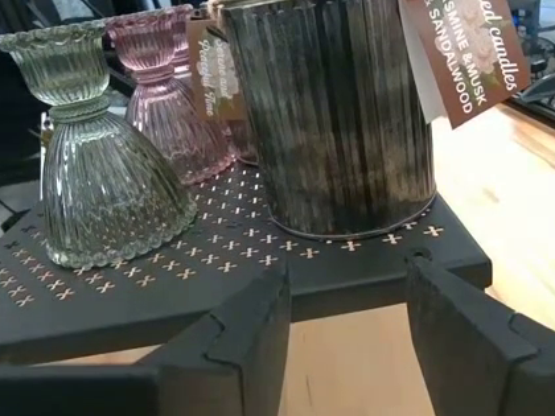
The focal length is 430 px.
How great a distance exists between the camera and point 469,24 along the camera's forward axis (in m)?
0.144

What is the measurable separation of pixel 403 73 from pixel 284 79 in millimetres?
42

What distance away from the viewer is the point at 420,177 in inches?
6.59

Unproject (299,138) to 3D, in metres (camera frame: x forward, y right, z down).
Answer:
(0.158, 0.008, -0.026)

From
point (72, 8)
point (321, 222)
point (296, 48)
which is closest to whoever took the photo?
point (296, 48)

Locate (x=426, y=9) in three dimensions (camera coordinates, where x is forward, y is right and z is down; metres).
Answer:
(0.142, 0.051, -0.068)

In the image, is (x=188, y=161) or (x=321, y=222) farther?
(x=188, y=161)

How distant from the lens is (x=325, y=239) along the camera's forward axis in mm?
170

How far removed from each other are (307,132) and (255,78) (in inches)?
1.07

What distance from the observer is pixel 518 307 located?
0.948ft

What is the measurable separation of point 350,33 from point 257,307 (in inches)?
3.97

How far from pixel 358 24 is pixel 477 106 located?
5.0cm

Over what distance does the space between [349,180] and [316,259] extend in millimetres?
32

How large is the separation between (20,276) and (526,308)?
30.1 cm

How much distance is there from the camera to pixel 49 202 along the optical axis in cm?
18.6

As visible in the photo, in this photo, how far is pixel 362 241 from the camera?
0.164 meters

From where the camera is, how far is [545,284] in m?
0.303

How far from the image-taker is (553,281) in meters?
0.304

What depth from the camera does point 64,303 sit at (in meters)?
0.162

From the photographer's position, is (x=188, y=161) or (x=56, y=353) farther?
(x=188, y=161)

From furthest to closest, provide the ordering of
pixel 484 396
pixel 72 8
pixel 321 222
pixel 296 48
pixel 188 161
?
1. pixel 72 8
2. pixel 188 161
3. pixel 321 222
4. pixel 296 48
5. pixel 484 396

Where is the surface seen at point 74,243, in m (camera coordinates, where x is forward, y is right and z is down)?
(0.181, -0.082, 0.014)

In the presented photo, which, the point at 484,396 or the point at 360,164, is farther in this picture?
the point at 360,164
